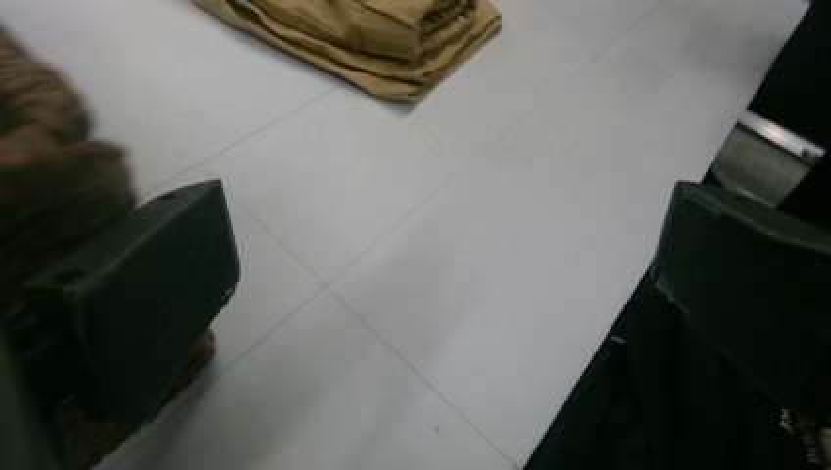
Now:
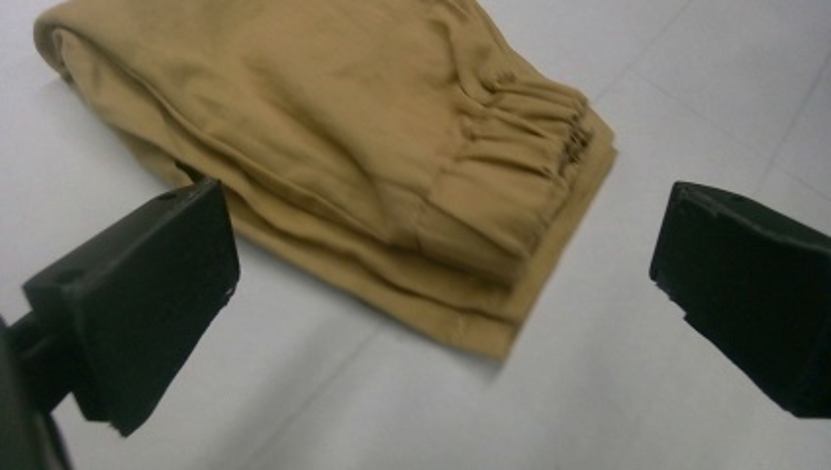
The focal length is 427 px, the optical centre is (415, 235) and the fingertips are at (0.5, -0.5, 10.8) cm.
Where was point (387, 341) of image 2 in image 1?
[341, 93]
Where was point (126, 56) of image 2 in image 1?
out of view
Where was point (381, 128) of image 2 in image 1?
out of view
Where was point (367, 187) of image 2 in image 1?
[332, 9]
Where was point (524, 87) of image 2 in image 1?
out of view
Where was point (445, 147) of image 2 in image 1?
out of view
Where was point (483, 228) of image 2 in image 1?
[394, 14]
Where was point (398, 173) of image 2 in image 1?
out of view
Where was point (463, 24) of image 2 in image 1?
out of view
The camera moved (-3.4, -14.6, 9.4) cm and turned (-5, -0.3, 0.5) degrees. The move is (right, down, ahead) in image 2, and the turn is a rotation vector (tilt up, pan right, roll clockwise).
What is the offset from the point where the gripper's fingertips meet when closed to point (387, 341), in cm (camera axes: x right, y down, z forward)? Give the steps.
Match in image 1: (341, 93)
Lens distortion: small
Without the rotation = (341, 93) rotated by (5, 0.3, -0.5) degrees = (339, 51)
Disparity in y = 51 - 341 = -290 px
Pixels from centre = 51 - 235 = -184 px
Depth = (focal length * move down - pixels from centre * move ahead) / disparity = (427 * (-14.6) - (-184) * 9.4) / (-290) = (-6234.2 - (-1729.6)) / (-290) = -4504.6 / (-290) = 15.5 cm
Right of the camera = (x - centre x) * depth / focal length = (387 - 415) * 15.5 / 427 = -1.0 cm
Down from the camera = (y - centre y) * depth / focal length = (341 - 235) * 15.5 / 427 = 3.8 cm
From the fingertips = (right, down, depth) - fingertips = (-1.0, 3.8, 15.5) - (0.5, -0.5, 10.8) = (-1.5, 4.3, 4.7) cm
Between the fingers? no
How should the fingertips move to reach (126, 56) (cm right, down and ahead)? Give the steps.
Match in image 1: out of view, so can't triangulate
Depth ≈ 16.0 cm
Right of the camera ≈ -11.0 cm
Down from the camera ≈ -6.8 cm
From the fingertips = (right, down, depth) - fingertips = (-11.0, -6.8, 16.0) - (0.5, -0.5, 10.8) = (-11.5, -6.3, 5.2) cm
Between the fingers? no
